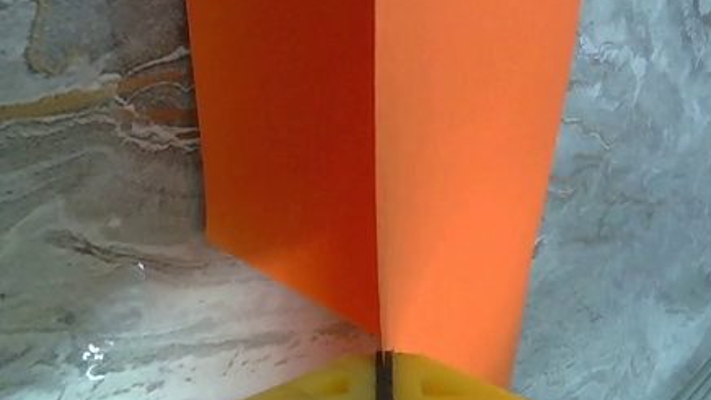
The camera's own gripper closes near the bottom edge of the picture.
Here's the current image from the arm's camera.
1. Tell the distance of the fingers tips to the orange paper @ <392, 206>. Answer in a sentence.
Measured from the fingertips, the orange paper @ <392, 206> is 0.030 metres away.
